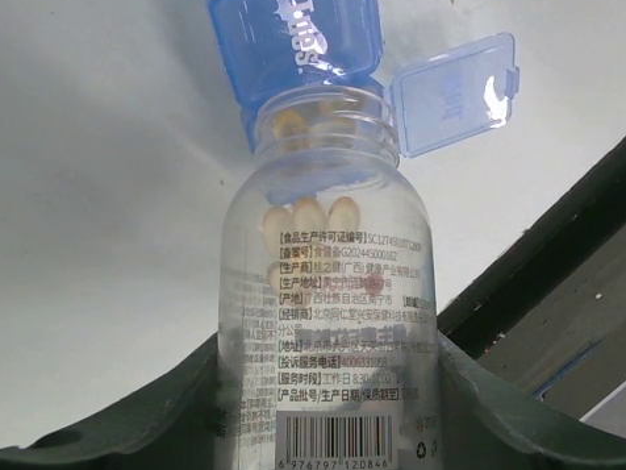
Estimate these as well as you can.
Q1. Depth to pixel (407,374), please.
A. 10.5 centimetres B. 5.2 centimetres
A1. A

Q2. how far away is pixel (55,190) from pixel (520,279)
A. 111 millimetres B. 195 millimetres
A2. B

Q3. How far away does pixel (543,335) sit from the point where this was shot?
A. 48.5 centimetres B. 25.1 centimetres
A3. B

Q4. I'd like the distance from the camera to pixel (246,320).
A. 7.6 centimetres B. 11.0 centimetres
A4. B

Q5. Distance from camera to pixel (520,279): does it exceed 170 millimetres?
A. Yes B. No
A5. A

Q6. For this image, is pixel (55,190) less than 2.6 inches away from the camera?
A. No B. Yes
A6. A

